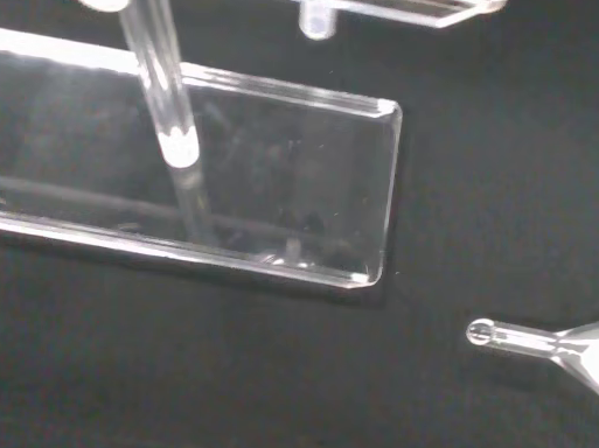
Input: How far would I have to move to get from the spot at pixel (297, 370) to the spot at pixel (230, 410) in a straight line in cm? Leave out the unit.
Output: 3.2
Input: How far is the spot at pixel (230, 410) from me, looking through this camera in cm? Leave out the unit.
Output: 29.9
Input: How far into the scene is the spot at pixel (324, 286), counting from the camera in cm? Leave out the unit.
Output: 31.9
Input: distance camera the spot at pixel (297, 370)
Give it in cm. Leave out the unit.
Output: 30.6
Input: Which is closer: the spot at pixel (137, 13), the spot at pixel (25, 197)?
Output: spot at pixel (137, 13)
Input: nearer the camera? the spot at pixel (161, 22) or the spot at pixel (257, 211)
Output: spot at pixel (161, 22)
